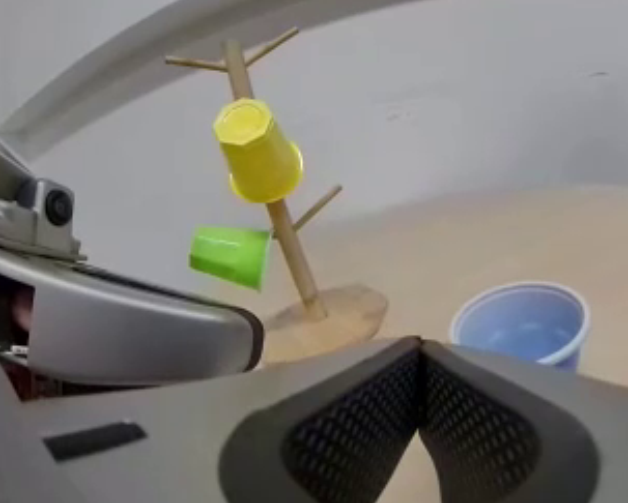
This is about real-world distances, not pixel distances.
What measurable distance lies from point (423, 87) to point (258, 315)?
715 millimetres

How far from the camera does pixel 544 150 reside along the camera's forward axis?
71.1 cm

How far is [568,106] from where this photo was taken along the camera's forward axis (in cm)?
64.3

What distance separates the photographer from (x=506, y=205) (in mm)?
526

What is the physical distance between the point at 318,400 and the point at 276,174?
228mm

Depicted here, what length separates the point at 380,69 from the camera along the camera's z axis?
0.772 m

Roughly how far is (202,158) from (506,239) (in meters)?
0.929

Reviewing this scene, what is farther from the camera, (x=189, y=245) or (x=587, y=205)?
(x=189, y=245)

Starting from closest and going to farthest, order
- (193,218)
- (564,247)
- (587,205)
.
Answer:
1. (564,247)
2. (587,205)
3. (193,218)

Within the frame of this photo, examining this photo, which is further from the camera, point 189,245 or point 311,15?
point 189,245

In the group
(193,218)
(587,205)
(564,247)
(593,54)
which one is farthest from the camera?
(193,218)

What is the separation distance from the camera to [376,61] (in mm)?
768

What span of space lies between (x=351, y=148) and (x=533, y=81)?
58.7cm

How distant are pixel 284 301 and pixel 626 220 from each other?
0.512m

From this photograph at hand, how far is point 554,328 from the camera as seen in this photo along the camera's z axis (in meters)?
0.147

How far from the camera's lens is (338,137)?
869 mm

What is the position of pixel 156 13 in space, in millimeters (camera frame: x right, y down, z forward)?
(-507, -635, 756)

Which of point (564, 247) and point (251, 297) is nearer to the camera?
point (564, 247)

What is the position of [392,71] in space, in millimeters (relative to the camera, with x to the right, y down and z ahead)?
(198, -503, 765)

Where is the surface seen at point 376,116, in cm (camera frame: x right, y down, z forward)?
(16.2, -37.8, 82.1)

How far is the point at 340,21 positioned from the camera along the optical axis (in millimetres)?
756

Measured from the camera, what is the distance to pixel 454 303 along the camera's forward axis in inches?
12.40

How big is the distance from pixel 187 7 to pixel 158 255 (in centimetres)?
82.3
